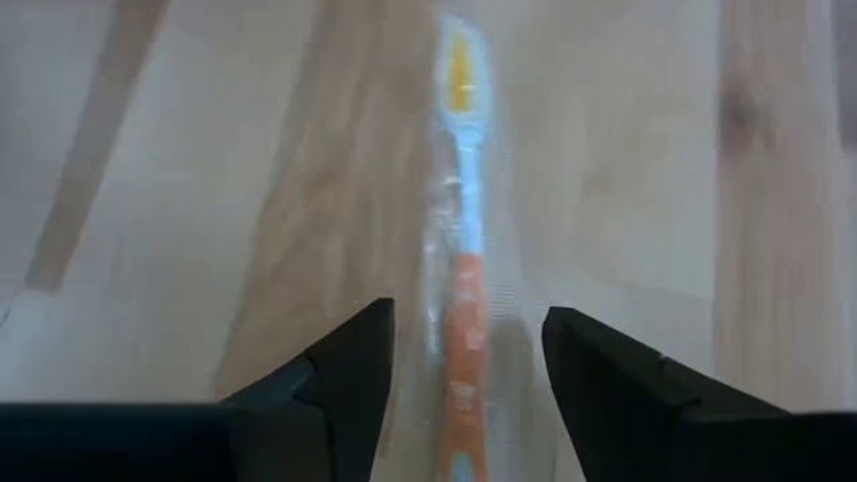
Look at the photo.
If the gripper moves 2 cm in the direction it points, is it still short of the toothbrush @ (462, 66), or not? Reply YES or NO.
YES

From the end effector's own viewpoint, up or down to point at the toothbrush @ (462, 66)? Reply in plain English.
For the jaws to point directly at the toothbrush @ (462, 66), the camera frame direction is up.

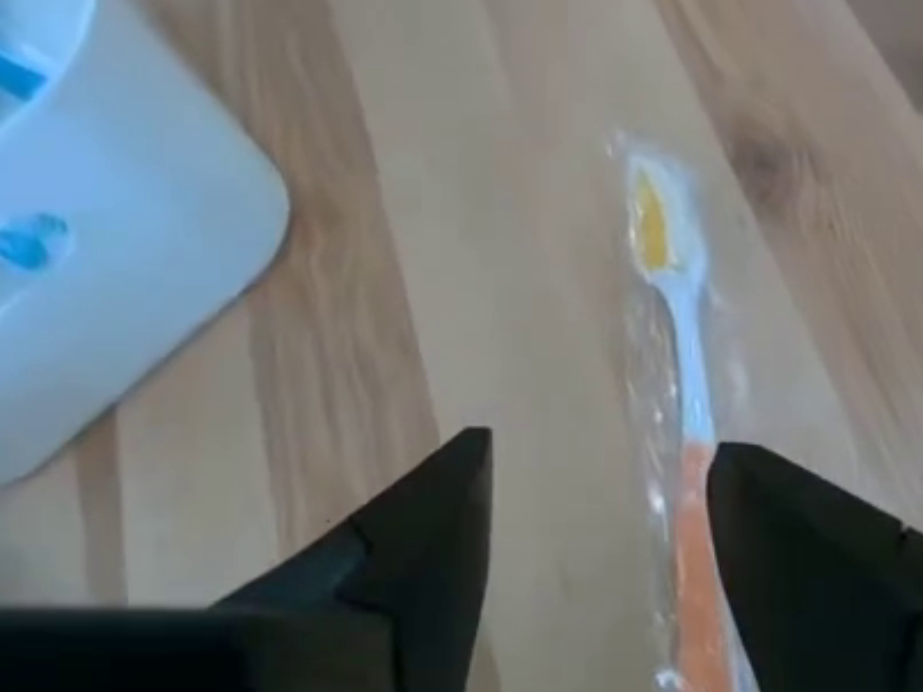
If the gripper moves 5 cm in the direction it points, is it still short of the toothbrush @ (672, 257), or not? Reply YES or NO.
YES

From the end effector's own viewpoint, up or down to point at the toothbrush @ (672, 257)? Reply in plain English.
For the jaws to point directly at the toothbrush @ (672, 257), the camera frame direction is up.

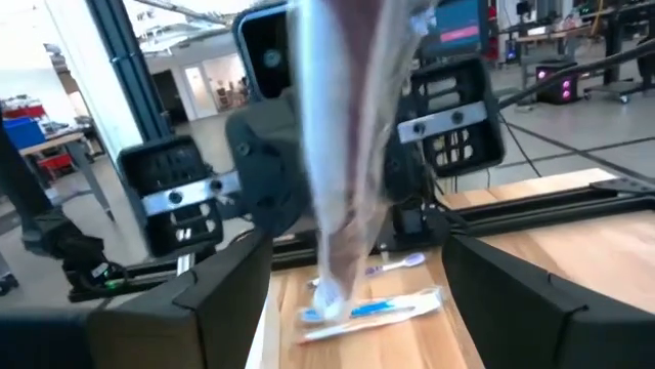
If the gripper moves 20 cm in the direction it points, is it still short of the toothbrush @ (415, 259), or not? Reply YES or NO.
YES

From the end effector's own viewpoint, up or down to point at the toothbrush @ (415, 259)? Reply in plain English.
For the jaws to point directly at the toothbrush @ (415, 259), the camera frame direction is down.

